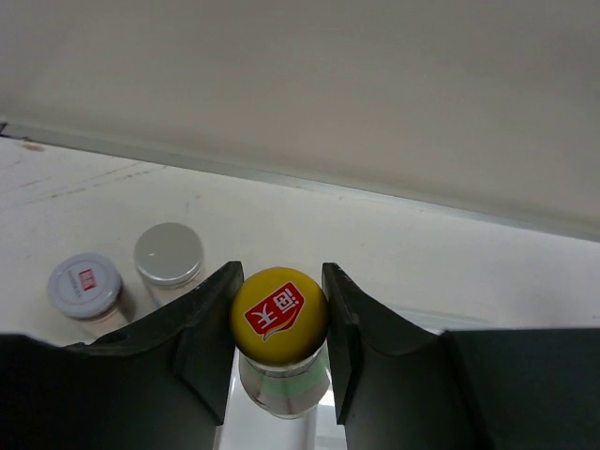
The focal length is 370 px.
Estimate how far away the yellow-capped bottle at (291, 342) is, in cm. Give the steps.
True size ≈ 2.7 cm
Edge pixels: (237, 343), (324, 342)
Apparent size = √((324 − 237)² + (343 − 342)²) = 87 px
Depth = focal length × true size / apparent size = 370 × 2.7 / 87 = 11.5 cm
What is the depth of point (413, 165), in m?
0.544
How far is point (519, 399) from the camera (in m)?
0.030
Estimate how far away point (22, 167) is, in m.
0.503
